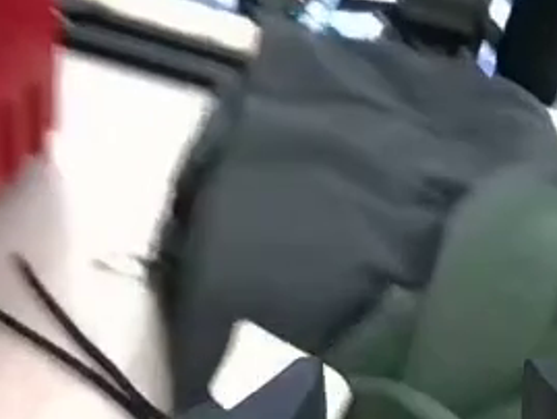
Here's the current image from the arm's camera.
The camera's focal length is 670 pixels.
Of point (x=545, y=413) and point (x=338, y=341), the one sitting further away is point (x=338, y=341).
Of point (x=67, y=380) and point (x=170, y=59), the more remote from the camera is point (x=170, y=59).
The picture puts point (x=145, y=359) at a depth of 363 millimeters.
